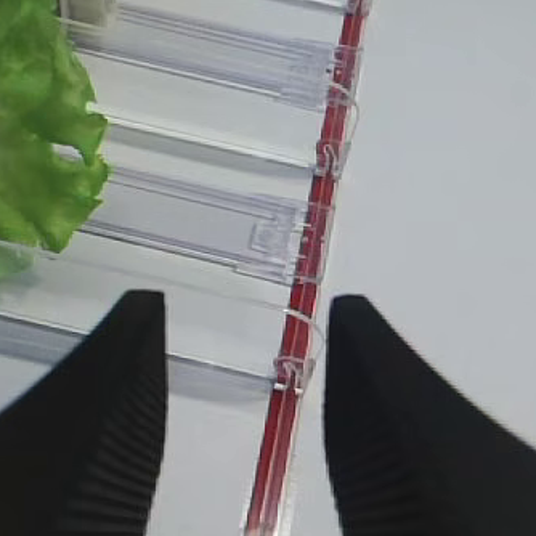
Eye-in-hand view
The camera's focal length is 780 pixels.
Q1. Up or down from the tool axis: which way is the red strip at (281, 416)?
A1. down

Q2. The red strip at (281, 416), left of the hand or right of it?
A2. right

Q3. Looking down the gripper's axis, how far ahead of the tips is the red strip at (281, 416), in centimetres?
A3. 13.4

